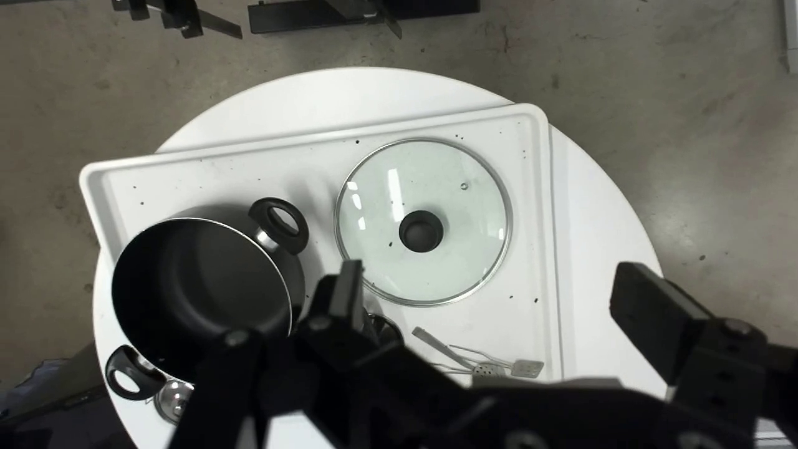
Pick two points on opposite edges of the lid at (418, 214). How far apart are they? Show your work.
Real size ≈ 24.1 cm
Edges: (371, 154), (476, 288)
Size in the image = √((476 - 371)² + (288 - 154)²) = 170 px
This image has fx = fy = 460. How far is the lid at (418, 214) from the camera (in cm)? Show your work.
Depth = focal length × real size / size in the image = 460 × 24.1 / 170 = 65.2 cm
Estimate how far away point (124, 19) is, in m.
1.290
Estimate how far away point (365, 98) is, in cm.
60.6
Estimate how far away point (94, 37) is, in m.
1.312
